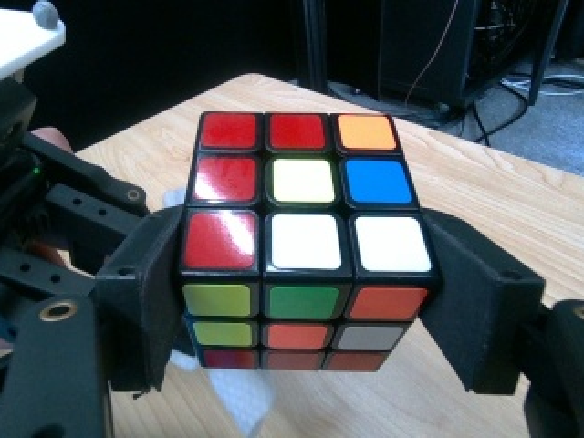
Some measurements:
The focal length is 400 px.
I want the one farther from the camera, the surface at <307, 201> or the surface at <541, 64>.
surface at <541, 64>
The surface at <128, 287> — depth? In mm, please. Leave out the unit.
56
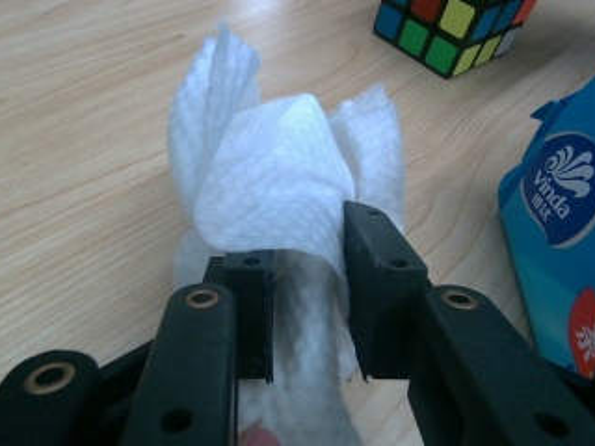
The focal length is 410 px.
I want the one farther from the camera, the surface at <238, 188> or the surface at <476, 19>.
surface at <476, 19>
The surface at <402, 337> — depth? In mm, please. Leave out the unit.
77
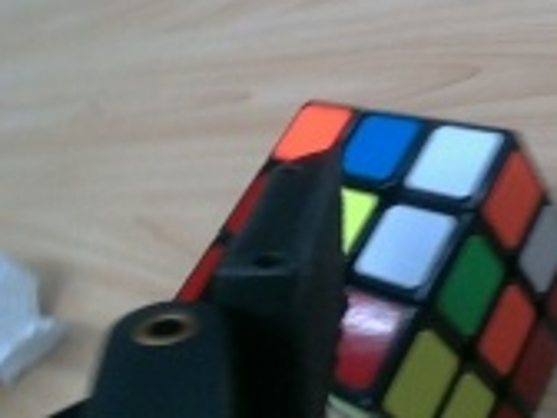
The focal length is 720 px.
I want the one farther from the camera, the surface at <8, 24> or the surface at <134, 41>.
surface at <8, 24>
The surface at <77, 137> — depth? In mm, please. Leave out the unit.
346
